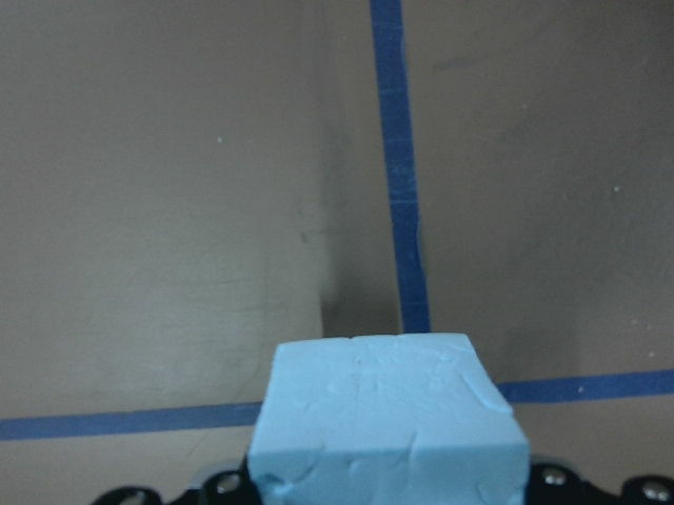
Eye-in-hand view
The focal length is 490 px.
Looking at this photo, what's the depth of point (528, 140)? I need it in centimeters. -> 16
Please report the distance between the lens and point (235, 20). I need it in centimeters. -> 16
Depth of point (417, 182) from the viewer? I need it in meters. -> 0.17
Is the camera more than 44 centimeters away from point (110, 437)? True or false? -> False
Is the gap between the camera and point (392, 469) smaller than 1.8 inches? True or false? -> False
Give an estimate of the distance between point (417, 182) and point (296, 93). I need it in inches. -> 2
